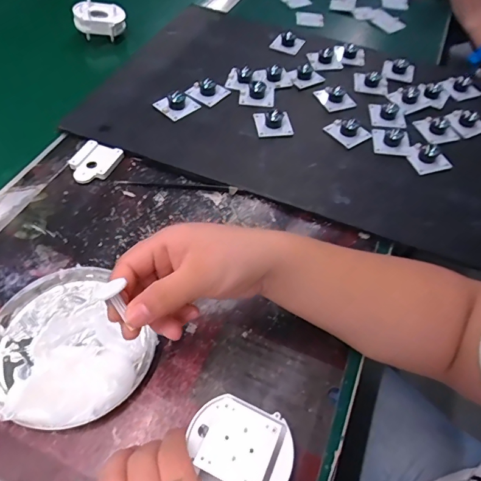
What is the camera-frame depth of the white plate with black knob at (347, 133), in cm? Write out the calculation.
Edge pixels: (323, 128), (371, 137)
Real span across the view: about 5.9 cm
Span in the image = sqrt((371 - 323)^2 + (137 - 128)^2) = 49 px
Focal length: about 410 px
Distance from the camera = focal length * real span / span in the image = 410 * 5.9 / 49 = 49.4 cm
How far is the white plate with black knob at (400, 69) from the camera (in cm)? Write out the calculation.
Edge pixels: (381, 71), (414, 70)
Real span across the view: about 4.7 cm
Span in the image = sqrt((414 - 381)^2 + (71 - 70)^2) = 33 px
Distance from the camera = focal length * real span / span in the image = 410 * 4.7 / 33 = 58.4 cm
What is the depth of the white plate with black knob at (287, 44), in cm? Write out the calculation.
Edge pixels: (275, 37), (298, 51)
Real span across the view: about 4.0 cm
Span in the image = sqrt((298 - 275)^2 + (51 - 37)^2) = 27 px
Distance from the camera = focal length * real span / span in the image = 410 * 4.0 / 27 = 60.7 cm
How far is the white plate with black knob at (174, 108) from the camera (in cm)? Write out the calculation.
Edge pixels: (152, 104), (201, 106)
Real span across the view: about 6.0 cm
Span in the image = sqrt((201 - 152)^2 + (106 - 104)^2) = 49 px
Distance from the camera = focal length * real span / span in the image = 410 * 6.0 / 49 = 50.2 cm
